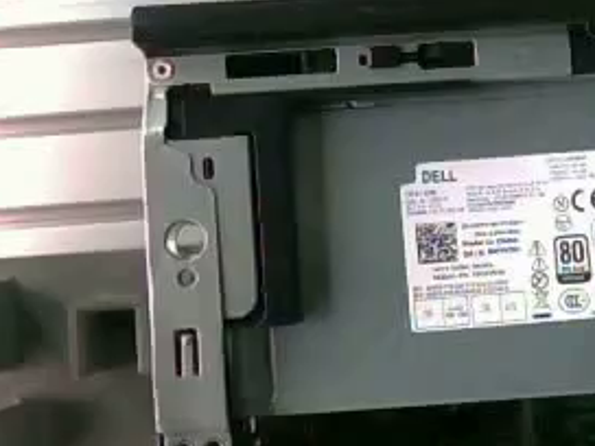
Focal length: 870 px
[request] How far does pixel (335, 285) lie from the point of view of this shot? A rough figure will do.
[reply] 9in
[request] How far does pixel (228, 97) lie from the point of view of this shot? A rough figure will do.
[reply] 8in
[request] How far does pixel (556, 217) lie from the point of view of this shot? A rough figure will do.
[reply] 8in
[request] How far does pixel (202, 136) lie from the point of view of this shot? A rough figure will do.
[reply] 8in
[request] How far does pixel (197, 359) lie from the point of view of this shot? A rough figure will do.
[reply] 8in
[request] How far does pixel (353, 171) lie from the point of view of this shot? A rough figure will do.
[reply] 9in
